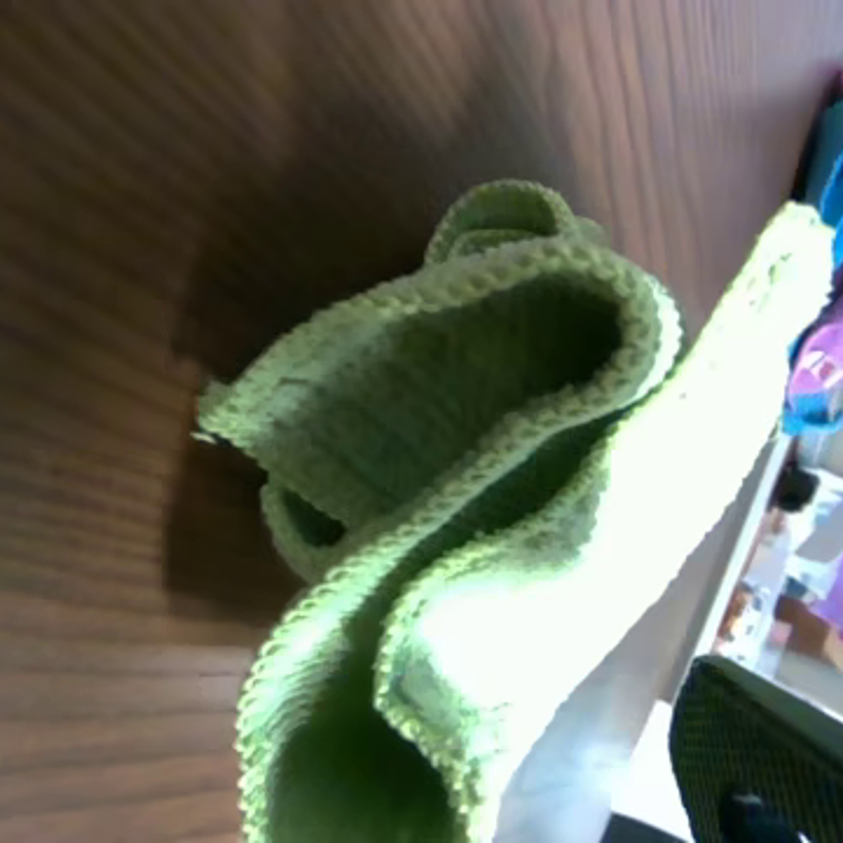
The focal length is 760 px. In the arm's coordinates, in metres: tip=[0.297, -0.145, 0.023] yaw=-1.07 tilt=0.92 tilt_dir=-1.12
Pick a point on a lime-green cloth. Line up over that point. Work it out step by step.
Lime-green cloth: at (495, 446)
Where the gripper would land: (271, 668)
Offset right in the picture ≈ 0.023 m
Offset up in the picture ≈ 0.030 m
Picture right, in the arm's axes = (cos(yaw), sin(yaw)) = (cos(-1.07), sin(-1.07)) = (0.480, -0.877)
Picture up, in the arm's axes = (-sin(yaw), cos(yaw)) = (0.877, 0.480)
Move = offset right × picture right + offset up × picture up = 0.023 × (0.480, -0.877) + 0.030 × (0.877, 0.480) = (0.037, -0.006) m
Target = tip + move = (0.297, -0.145) + (0.037, -0.006) = (0.334, -0.151) m
Distance to move = √(0.037² + (-0.006)²) = 0.037 m
Lined up before the move (within 0.02 m)? 0.037 ≥ 0.02, so no
